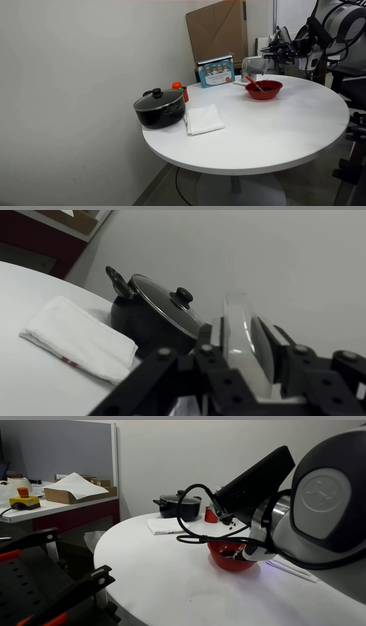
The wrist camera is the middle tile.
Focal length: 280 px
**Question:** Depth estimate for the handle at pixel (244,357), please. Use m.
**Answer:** About 0.148 metres.

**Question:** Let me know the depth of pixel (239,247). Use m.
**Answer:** About 0.943 metres.

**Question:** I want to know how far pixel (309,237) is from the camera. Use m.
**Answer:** About 0.835 metres.

